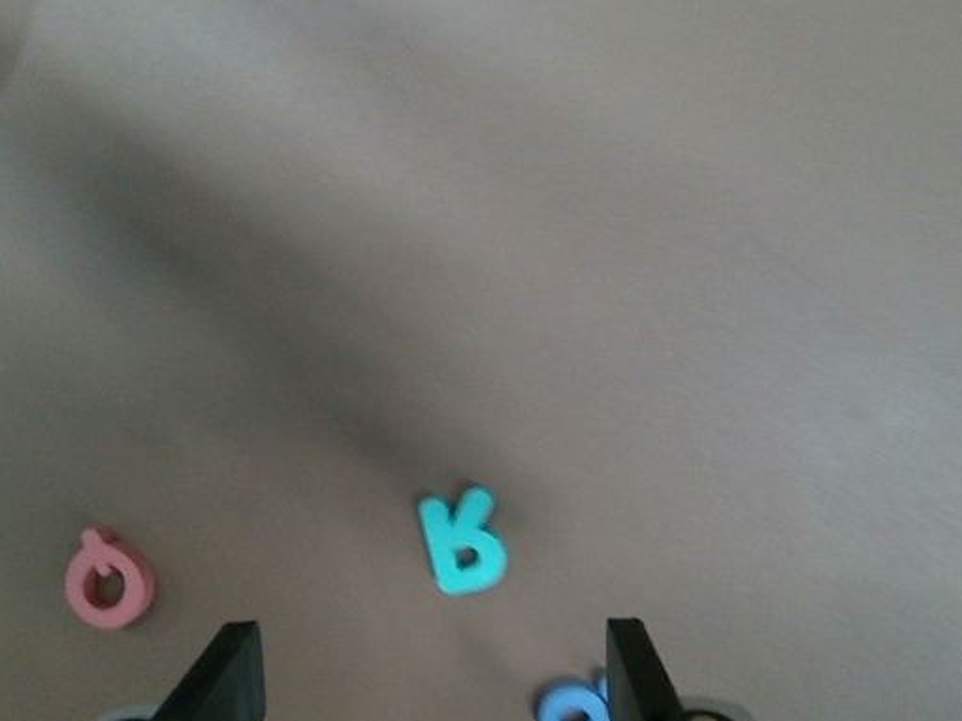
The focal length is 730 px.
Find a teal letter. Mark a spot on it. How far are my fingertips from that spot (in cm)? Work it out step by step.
Where the fingertips would meet: at (434, 640), depth: about 16.4 cm
Teal letter: at (462, 543), depth: about 25.5 cm
Forward = object depth - fingertip depth = 25.5 - 16.4 = 9.1 cm
Right of the fingertips: about 0.4 cm
Down from the fingertips: about -0.1 cm
Straight-line distance = sqrt(forward^2 + right^2 + down^2) = sqrt(9.1^2 + 0.4^2 + (-0.1)^2) = 9.1 cm
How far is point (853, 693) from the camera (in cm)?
24.6
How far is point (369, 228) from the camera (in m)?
0.264
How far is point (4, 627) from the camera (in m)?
0.290
